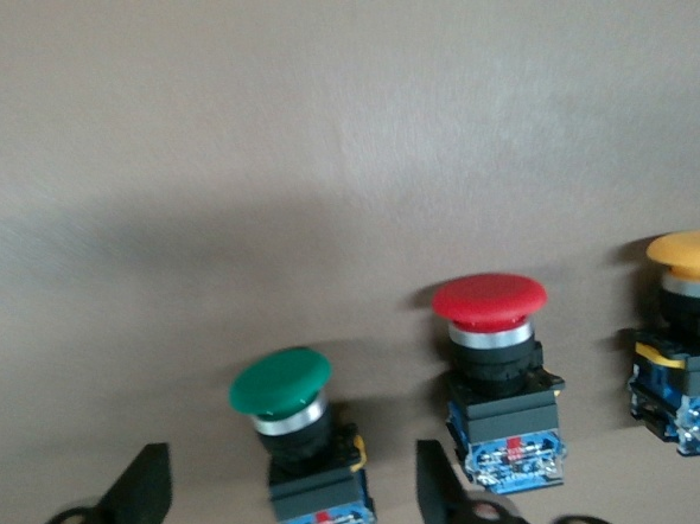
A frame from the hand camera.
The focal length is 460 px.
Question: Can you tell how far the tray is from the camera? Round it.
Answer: tray not visible

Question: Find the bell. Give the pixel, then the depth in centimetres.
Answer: not in frame

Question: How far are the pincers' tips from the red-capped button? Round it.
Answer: about 9 cm

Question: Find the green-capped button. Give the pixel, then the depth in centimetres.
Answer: (280, 382), 16 cm

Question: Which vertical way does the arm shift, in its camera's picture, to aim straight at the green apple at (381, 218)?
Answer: can't see any green apple

